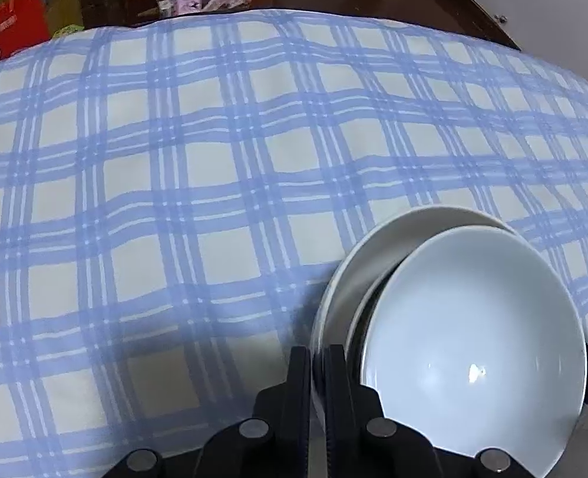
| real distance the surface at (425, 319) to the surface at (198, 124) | 17 cm |
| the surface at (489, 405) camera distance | 15 cm |
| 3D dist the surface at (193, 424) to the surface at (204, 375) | 2 cm |
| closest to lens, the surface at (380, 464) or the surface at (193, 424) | the surface at (380, 464) |
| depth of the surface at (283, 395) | 9 cm |
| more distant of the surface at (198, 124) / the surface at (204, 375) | the surface at (198, 124) |
